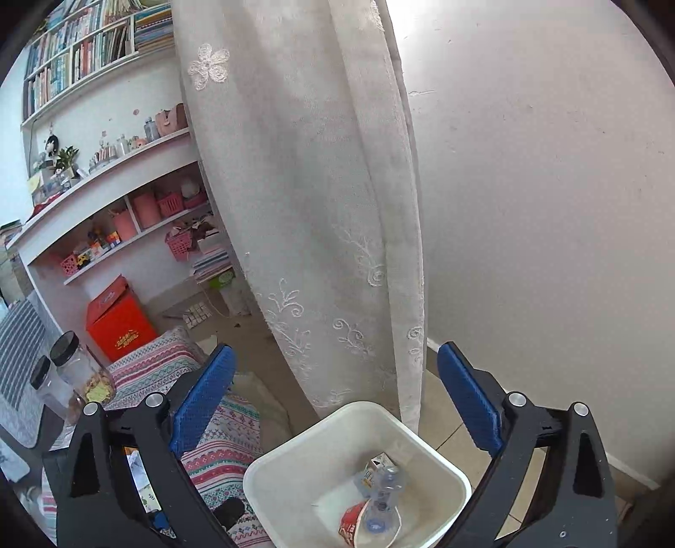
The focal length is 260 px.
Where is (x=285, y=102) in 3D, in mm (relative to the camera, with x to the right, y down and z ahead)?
(-34, -112, 139)

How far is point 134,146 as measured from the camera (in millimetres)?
749

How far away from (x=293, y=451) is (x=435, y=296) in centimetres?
40.1

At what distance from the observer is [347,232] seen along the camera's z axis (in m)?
0.193

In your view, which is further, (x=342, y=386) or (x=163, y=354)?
(x=163, y=354)

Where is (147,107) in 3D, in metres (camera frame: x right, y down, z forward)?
(-0.873, -0.771, 0.757)

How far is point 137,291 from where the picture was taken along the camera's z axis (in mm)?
1037

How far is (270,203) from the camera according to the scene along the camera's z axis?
0.189m

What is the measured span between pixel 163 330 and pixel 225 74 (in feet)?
3.991

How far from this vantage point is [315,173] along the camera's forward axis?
0.169 m

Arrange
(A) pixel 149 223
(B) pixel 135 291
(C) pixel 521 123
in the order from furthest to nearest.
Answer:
(B) pixel 135 291 → (A) pixel 149 223 → (C) pixel 521 123

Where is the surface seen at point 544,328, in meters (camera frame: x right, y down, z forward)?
(0.332, 0.086, 0.316)

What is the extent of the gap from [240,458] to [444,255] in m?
0.489

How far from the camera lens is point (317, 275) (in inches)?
8.98

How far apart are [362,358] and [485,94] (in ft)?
1.257

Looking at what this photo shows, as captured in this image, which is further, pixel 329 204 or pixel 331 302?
pixel 331 302

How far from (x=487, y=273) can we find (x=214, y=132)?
0.423 metres

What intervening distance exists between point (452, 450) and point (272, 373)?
1.780 feet

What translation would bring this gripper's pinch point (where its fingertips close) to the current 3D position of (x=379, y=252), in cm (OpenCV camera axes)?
(3.1, -5.4, 6.8)

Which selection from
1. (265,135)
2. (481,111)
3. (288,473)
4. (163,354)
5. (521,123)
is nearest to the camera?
(265,135)

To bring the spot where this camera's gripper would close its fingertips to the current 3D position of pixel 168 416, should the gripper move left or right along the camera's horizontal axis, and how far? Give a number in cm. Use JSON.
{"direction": "left", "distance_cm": 5.0}

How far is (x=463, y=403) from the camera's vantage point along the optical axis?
0.074m

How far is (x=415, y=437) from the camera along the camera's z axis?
26.6 centimetres

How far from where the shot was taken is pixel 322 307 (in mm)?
249

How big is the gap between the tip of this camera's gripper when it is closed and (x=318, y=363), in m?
0.174

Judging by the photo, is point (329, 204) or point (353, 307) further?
point (353, 307)

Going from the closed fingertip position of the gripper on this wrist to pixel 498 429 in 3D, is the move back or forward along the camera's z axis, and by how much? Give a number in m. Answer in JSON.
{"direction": "back", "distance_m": 0.076}
